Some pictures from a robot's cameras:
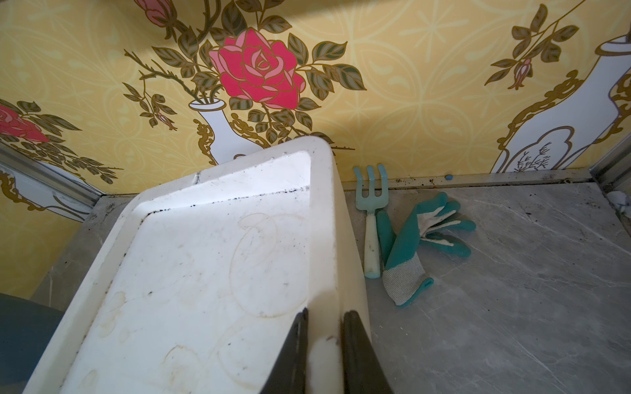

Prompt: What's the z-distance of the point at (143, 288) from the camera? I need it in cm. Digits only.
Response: 17.2

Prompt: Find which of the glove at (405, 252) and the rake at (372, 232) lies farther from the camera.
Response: rake

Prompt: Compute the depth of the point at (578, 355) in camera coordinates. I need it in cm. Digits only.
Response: 25.8

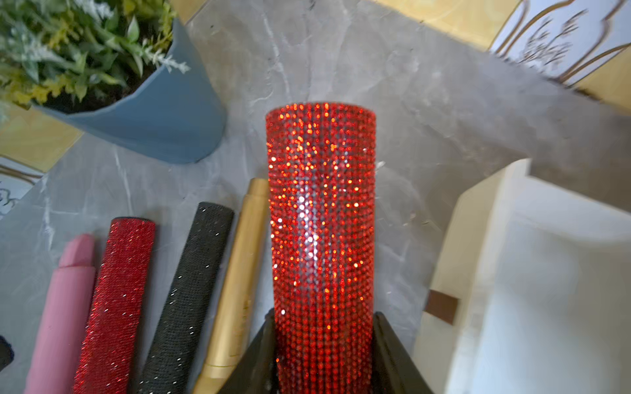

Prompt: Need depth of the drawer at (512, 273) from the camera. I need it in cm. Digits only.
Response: 24.1

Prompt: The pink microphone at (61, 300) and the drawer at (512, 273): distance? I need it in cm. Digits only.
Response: 46.2

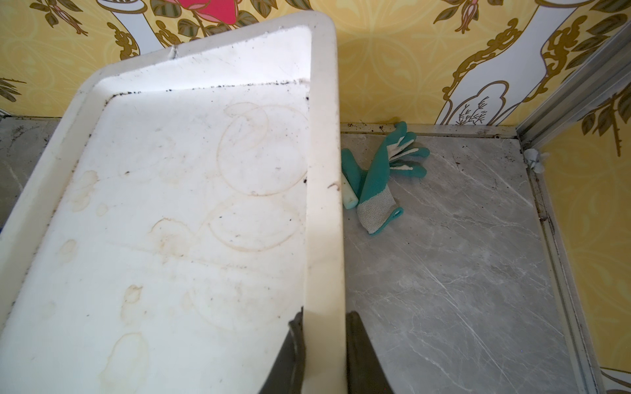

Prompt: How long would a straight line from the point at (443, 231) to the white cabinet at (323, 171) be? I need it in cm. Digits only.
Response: 32.9

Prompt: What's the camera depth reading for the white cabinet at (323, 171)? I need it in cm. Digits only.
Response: 10.7

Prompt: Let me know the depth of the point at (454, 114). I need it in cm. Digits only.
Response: 40.5

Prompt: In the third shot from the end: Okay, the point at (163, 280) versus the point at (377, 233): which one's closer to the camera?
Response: point at (163, 280)

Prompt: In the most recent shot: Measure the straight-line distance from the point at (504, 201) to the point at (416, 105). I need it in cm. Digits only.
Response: 21.2

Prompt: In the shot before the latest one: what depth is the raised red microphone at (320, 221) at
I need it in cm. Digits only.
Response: 6.9

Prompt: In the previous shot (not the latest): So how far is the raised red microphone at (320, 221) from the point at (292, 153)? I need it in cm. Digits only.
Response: 2.2

